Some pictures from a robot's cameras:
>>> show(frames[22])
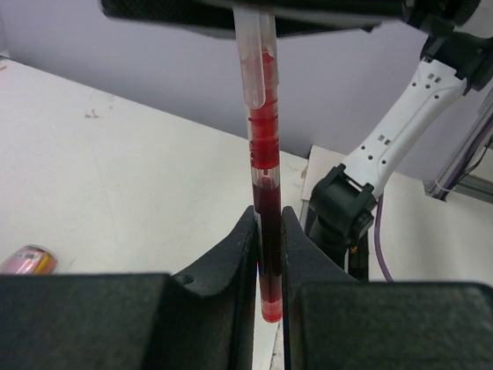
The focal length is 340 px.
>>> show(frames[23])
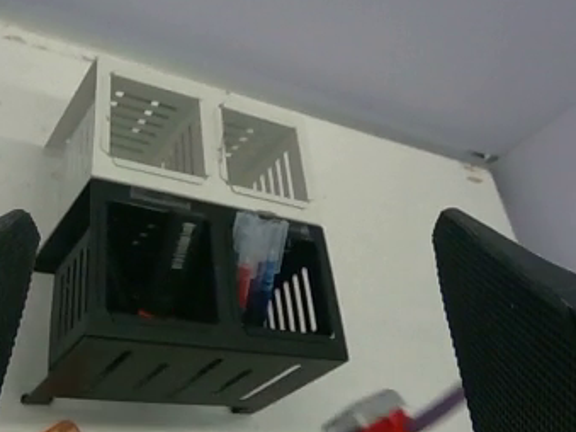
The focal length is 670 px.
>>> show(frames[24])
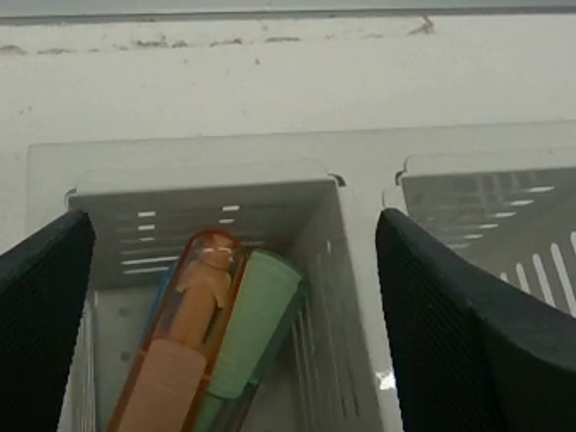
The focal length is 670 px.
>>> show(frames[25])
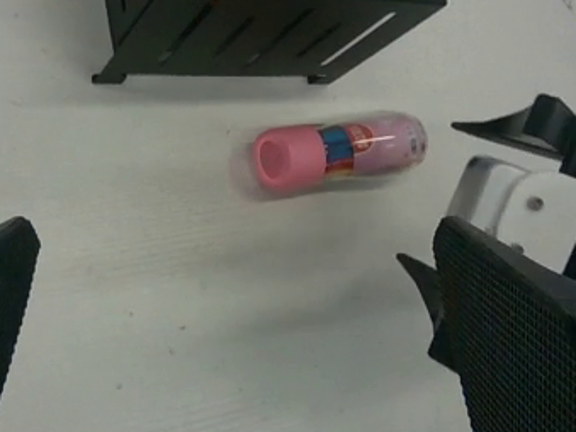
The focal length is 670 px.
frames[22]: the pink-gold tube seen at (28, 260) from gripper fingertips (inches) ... 14.0
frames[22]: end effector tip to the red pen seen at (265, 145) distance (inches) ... 2.1
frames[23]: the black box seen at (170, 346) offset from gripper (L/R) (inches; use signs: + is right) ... -1.8
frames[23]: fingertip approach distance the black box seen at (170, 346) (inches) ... 3.7
